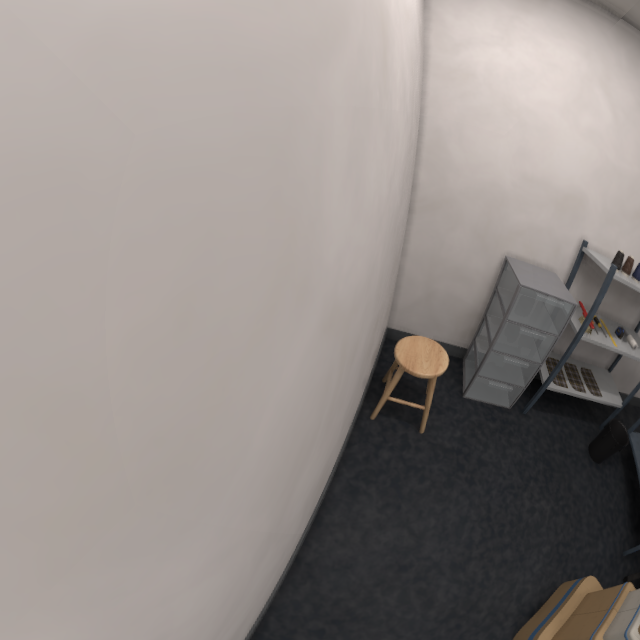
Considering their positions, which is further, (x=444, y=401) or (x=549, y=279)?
(x=444, y=401)

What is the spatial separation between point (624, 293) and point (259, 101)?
2.343 metres

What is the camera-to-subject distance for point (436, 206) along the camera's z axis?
4.623 ft

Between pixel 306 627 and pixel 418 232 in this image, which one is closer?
pixel 306 627

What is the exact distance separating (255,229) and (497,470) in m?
1.728

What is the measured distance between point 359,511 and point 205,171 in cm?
139.7

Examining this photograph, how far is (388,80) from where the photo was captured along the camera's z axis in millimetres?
373

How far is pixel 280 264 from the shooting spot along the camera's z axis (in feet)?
0.693

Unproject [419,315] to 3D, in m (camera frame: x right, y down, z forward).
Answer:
(0.713, -0.032, 1.871)

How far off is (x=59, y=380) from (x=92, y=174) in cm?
7.3

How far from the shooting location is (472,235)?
1410mm

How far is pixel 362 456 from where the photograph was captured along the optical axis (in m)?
1.316

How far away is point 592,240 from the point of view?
1030 mm

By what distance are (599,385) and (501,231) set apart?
4.656 ft

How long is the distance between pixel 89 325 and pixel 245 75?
5.70 inches

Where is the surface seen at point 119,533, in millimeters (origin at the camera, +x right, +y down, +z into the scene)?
(-113, 120, 90)

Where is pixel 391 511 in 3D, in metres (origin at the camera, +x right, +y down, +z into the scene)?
(0.345, 0.924, 1.063)

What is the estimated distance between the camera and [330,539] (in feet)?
3.145

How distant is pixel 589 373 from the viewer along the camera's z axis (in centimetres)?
131.6

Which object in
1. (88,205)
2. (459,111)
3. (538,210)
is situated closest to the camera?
(88,205)

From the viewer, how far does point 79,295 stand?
0.069 metres

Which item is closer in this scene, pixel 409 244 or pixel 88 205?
pixel 88 205

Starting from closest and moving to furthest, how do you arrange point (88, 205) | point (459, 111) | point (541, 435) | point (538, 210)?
point (88, 205) < point (459, 111) < point (538, 210) < point (541, 435)
